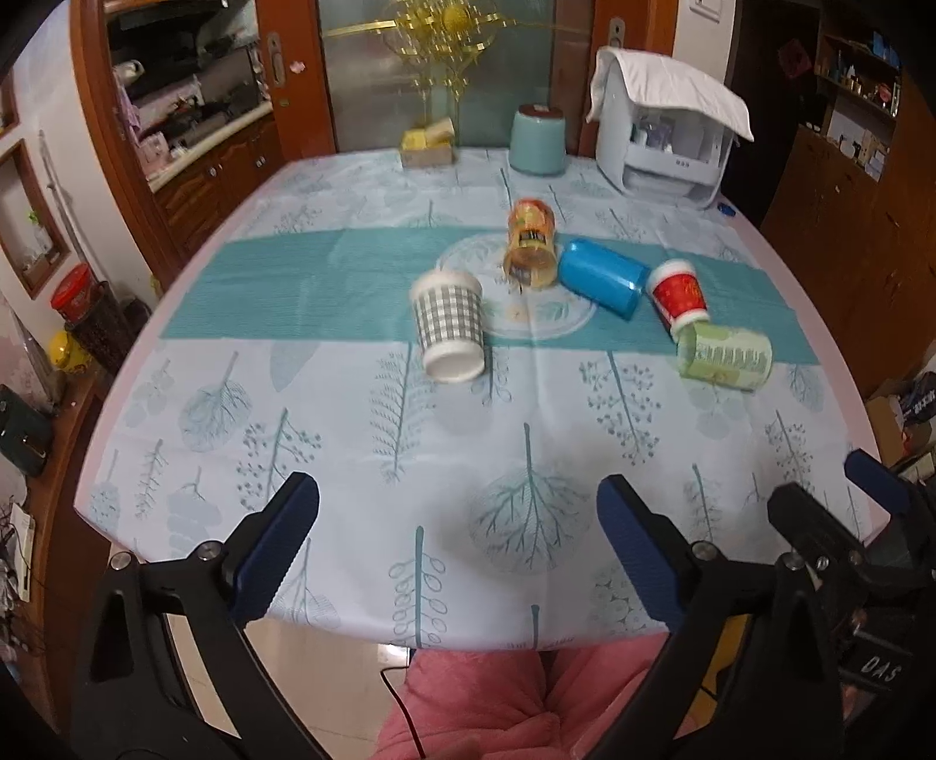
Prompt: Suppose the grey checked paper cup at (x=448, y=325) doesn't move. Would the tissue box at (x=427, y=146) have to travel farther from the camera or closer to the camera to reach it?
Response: Closer

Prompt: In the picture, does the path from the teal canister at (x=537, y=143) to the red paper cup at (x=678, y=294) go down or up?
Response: Down

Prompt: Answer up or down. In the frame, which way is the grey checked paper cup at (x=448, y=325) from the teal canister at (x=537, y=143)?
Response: Down

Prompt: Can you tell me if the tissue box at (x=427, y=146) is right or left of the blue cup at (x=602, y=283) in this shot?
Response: Left

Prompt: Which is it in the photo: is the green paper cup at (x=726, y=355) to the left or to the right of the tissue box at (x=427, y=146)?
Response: Right

